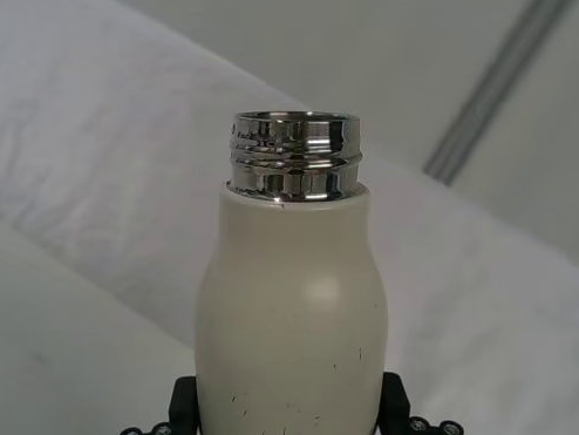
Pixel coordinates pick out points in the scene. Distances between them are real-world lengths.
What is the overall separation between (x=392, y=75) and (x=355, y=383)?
72.5 centimetres

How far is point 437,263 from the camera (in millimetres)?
546

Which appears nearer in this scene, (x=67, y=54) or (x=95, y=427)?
(x=95, y=427)

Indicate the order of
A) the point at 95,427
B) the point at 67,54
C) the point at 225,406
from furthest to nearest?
the point at 67,54
the point at 95,427
the point at 225,406

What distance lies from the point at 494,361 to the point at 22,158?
0.669 m

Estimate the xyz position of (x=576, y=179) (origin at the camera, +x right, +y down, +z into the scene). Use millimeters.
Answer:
(451, -58, 743)

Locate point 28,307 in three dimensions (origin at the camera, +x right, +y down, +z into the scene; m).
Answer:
(-0.256, 0.088, 0.436)

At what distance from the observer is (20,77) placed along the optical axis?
24.59 inches

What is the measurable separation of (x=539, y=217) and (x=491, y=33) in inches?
11.96

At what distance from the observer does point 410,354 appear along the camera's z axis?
1.831 feet

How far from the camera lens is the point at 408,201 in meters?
0.547

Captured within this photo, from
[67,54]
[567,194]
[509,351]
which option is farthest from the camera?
[567,194]

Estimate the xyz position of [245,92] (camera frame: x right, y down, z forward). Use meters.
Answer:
(-0.054, -0.154, 0.573)

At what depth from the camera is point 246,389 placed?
138mm

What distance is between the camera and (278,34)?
2.691ft

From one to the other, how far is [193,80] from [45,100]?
216mm

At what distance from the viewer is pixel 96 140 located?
61.1 cm

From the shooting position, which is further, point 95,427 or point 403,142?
point 403,142

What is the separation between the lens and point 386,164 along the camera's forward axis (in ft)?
1.807

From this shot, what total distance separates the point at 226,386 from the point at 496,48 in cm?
77.8

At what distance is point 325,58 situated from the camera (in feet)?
2.656

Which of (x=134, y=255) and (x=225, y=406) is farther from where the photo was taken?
(x=134, y=255)

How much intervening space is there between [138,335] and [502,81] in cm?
66.5
